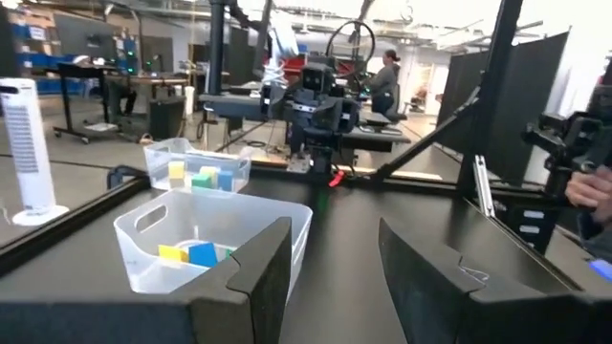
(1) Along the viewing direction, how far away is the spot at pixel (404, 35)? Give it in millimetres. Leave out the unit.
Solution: 3995
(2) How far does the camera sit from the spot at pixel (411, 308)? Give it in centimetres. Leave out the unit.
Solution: 8
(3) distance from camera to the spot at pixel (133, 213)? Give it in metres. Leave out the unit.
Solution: 0.36
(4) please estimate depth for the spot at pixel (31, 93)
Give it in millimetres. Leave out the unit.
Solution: 1937
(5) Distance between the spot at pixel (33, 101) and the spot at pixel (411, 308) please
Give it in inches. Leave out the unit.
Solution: 104
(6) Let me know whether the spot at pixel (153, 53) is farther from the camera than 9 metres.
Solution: Nope.
